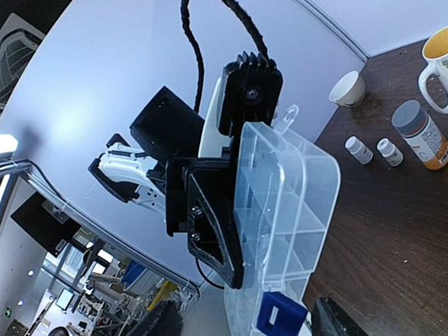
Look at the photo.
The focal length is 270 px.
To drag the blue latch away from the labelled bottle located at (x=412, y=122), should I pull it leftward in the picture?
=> yes
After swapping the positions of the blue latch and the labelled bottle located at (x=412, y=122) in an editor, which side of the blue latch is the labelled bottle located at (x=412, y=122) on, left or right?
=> left
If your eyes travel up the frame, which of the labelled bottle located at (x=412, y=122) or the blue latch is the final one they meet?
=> the labelled bottle
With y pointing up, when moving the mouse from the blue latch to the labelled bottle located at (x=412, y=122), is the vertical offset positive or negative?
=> positive
